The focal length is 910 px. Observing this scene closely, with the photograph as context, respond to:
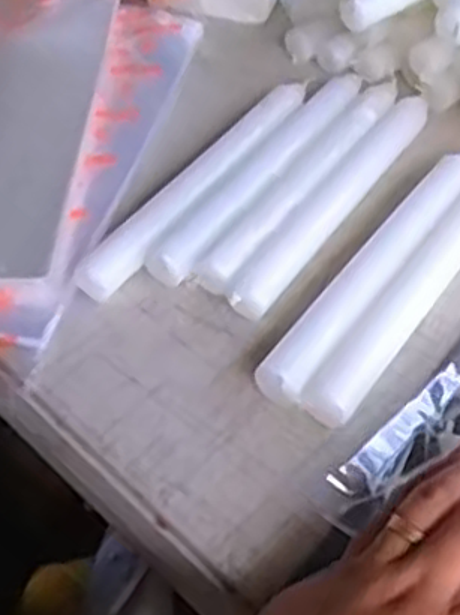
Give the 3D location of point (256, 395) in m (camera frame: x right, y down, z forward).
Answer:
(0.012, 0.038, 0.415)

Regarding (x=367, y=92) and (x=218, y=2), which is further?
(x=218, y=2)

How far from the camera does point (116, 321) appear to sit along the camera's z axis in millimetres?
443

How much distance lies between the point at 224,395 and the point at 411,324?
0.313ft

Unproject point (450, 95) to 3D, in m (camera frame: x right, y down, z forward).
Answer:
(0.136, -0.131, 0.548)

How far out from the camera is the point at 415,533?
1.046 ft

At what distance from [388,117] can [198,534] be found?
0.898 feet

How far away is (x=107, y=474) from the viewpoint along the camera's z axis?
402mm

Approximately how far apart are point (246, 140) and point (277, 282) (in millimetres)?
104

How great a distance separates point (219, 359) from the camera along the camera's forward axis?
42.7 centimetres

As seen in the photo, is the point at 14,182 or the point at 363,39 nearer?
the point at 14,182

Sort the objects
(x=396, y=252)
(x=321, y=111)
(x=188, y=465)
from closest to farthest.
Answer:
(x=188, y=465) < (x=396, y=252) < (x=321, y=111)

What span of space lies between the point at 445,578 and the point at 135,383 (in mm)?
171

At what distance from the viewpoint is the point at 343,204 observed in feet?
1.596

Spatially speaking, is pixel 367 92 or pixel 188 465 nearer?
pixel 188 465

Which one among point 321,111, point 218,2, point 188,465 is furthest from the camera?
point 218,2

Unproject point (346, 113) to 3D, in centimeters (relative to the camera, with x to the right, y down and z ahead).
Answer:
(6.9, -11.5, 53.0)

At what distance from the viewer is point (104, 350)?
0.434 meters

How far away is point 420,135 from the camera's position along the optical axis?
535mm

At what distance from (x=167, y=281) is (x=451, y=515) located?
0.632 feet

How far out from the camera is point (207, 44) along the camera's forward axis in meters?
0.618

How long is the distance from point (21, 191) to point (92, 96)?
3.25 inches

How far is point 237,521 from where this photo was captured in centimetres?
38.2
